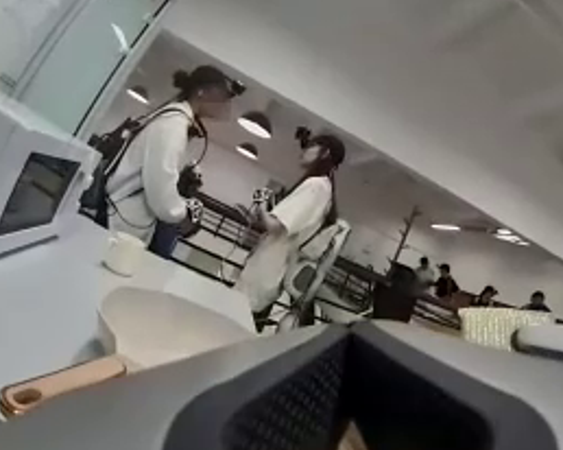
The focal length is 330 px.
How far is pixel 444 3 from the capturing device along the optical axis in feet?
8.09

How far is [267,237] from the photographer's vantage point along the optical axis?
4.756 feet

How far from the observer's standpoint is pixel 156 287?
0.93 m

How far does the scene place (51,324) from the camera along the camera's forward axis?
507 millimetres

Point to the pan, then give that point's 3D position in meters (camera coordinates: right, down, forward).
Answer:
[186,324], at (-0.189, 0.199, 0.663)

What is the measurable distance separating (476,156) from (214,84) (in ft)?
10.52

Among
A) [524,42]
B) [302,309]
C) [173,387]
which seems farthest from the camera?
[524,42]

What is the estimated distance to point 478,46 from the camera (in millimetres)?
2773

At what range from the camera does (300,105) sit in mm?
2973

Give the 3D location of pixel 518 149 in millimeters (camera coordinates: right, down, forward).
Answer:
(2997, -873, 3438)

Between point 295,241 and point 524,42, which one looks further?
point 524,42

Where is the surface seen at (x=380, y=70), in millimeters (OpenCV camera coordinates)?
(1006, -1587, 3038)

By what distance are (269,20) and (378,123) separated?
150.7cm

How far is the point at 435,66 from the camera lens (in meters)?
3.13

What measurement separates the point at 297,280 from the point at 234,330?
0.73 m

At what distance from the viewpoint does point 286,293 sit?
1427 mm

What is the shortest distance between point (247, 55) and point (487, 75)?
2.77 metres

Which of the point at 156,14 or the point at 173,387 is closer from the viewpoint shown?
the point at 173,387
